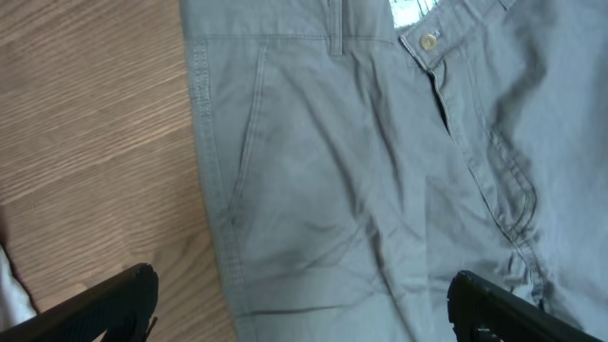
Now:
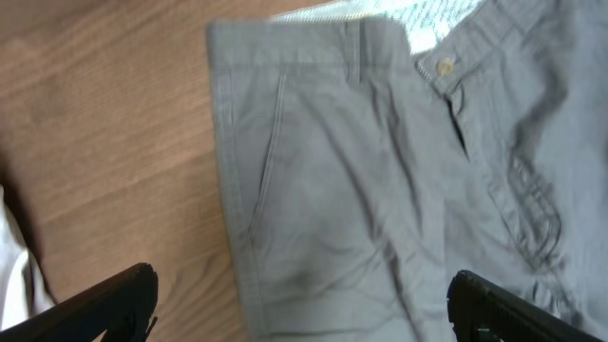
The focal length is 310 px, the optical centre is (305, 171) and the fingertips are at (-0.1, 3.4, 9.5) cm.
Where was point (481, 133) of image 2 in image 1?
[462, 109]
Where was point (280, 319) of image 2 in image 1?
[262, 298]
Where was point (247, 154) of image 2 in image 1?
[226, 129]
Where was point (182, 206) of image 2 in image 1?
[159, 184]
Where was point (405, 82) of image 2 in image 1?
[388, 55]
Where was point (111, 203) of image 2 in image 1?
[82, 182]
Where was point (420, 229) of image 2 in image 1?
[401, 204]
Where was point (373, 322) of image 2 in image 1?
[355, 298]
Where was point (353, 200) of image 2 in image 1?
[336, 177]
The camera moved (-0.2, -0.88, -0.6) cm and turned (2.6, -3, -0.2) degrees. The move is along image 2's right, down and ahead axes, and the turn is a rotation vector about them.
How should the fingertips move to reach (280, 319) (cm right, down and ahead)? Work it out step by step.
Same point in image 1: (262, 298)
Lens distortion: small
Without the rotation = (262, 298) rotated by (-2.6, 3, 0.2) degrees = (277, 314)
Shift in y = 314 - 319 = -5 px, too small to triangulate
Estimated depth ~ 28.4 cm
Right of the camera = (x - centre x) * depth / focal length = (280 - 305) * 28.4 / 310 = -2.3 cm
Down from the camera = (y - centre y) * depth / focal length = (319 - 171) * 28.4 / 310 = 13.6 cm
Offset = (right, down, depth) - fingertips = (-2.3, 13.6, 28.4) - (-0.1, 3.4, 9.5) = (-2.2, 10.2, 18.9) cm
Between the fingers? no
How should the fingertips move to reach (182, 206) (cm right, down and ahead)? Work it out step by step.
Same point in image 1: (159, 184)
Lens distortion: small
Without the rotation = (159, 184) rotated by (-2.6, 3, 0.2) degrees = (178, 197)
Shift in y = 197 - 206 = -9 px, too small to triangulate
Estimated depth ~ 28.3 cm
Right of the camera = (x - centre x) * depth / focal length = (182 - 305) * 28.3 / 310 = -11.2 cm
Down from the camera = (y - centre y) * depth / focal length = (206 - 171) * 28.3 / 310 = 3.2 cm
Offset = (right, down, depth) - fingertips = (-11.2, 3.2, 28.3) - (-0.1, 3.4, 9.5) = (-11.1, -0.2, 18.8) cm
Between the fingers? no
